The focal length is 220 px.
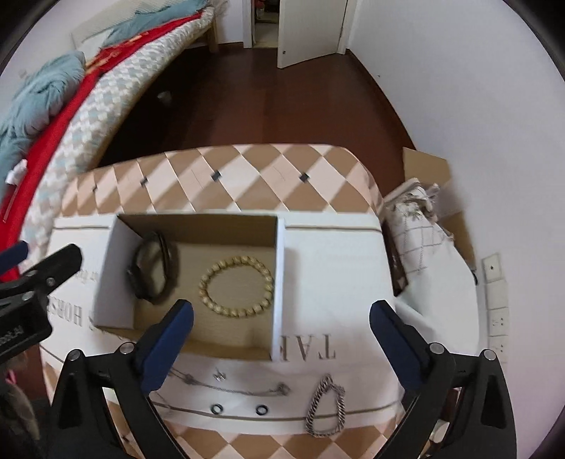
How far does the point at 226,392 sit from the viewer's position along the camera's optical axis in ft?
0.619

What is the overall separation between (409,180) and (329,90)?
0.932 metres

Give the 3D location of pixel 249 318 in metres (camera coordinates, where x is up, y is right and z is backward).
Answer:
(-0.084, -0.033, -0.220)

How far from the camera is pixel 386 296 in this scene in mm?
237

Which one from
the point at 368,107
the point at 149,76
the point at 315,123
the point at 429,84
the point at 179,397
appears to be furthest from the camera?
the point at 368,107

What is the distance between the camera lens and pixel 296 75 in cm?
117.9

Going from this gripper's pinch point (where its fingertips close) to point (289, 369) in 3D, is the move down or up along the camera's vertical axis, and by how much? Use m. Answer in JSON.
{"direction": "down", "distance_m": 0.101}

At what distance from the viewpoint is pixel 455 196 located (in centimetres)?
58.3

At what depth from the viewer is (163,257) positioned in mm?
217

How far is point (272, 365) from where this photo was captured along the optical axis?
0.203 meters

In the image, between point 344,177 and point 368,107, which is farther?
point 368,107

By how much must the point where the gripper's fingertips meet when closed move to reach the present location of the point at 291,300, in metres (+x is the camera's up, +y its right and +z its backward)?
(-0.029, 0.011, -0.102)

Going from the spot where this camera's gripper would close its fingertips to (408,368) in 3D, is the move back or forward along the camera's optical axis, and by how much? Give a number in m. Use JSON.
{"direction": "back", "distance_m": 0.064}

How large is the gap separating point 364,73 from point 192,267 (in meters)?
1.793

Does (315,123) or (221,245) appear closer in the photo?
(221,245)

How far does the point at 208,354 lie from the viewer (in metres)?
0.145

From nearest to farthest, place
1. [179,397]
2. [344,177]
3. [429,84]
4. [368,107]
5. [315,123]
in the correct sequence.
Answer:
[179,397] < [344,177] < [429,84] < [315,123] < [368,107]

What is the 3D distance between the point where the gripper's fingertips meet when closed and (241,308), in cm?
10.7

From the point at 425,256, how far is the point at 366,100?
113.1cm

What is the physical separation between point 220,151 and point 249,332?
0.833ft

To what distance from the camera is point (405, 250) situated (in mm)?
556

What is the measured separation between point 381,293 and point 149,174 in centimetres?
37.0

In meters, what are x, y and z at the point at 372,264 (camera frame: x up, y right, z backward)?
(-0.030, 0.113, -0.250)

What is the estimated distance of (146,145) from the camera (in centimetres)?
89.3

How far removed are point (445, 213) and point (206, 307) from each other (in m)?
0.810

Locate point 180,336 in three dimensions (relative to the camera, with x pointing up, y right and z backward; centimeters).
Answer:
(-4.6, -4.8, -8.9)

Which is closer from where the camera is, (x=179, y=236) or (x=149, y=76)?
(x=179, y=236)
